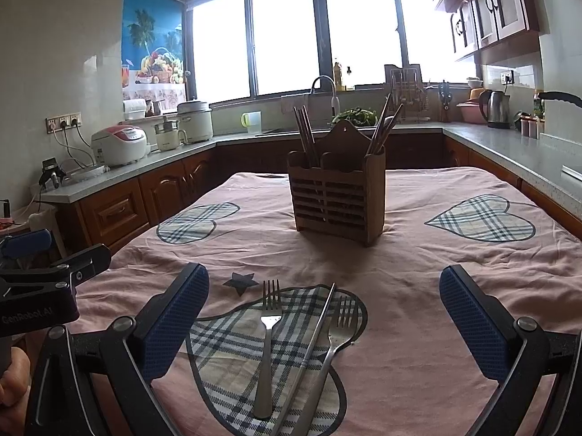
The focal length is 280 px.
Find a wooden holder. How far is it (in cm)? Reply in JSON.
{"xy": [339, 198], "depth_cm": 42.3}
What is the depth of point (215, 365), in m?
0.205
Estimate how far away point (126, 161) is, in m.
1.202
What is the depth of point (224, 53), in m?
2.334
